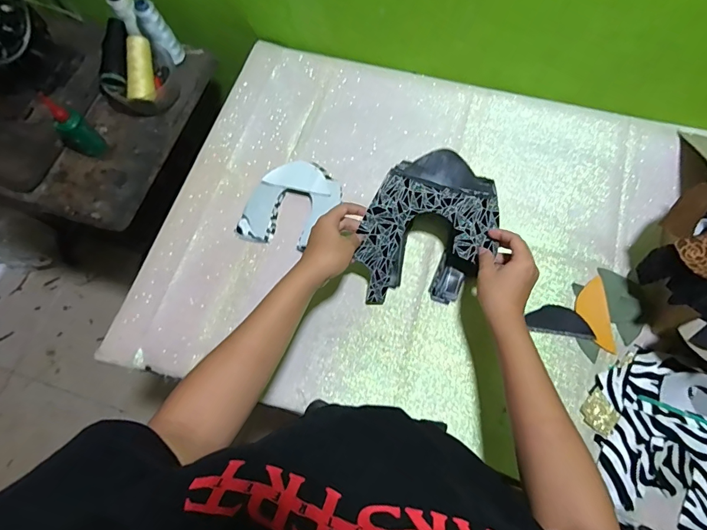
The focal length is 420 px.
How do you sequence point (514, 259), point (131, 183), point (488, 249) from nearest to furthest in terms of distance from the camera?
point (514, 259) → point (488, 249) → point (131, 183)

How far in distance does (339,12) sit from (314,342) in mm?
546

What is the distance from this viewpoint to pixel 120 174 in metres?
0.732

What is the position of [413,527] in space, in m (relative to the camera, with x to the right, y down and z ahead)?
(0.031, 0.133, 0.211)

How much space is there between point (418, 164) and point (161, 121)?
0.492 m

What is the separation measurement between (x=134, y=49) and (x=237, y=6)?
0.202m

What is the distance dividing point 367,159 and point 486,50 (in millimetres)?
256

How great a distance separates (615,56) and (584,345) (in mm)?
414

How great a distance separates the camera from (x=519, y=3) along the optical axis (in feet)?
1.865

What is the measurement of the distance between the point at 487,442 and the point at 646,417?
0.666 feet

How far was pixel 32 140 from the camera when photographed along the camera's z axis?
778mm

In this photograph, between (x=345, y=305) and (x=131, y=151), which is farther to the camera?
(x=131, y=151)

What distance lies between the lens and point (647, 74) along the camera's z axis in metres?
0.570

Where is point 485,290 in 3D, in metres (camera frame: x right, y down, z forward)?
(0.151, 0.030, 0.468)

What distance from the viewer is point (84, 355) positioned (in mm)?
1434

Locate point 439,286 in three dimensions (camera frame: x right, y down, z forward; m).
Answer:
(0.128, 0.032, 0.605)

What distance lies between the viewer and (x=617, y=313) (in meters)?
0.564

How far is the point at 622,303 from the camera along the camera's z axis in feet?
1.853

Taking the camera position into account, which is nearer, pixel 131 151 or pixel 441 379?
pixel 441 379

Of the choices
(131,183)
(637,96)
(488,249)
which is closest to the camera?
(488,249)

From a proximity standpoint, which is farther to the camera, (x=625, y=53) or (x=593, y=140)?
(x=593, y=140)

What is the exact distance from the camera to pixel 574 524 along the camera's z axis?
318 millimetres

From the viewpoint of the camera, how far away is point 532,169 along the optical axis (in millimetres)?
662
